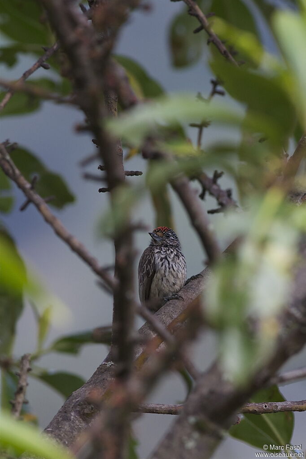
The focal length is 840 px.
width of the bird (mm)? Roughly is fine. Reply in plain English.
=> Just about 43 mm.
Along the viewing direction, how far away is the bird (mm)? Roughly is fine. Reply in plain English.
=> I'd estimate 736 mm.
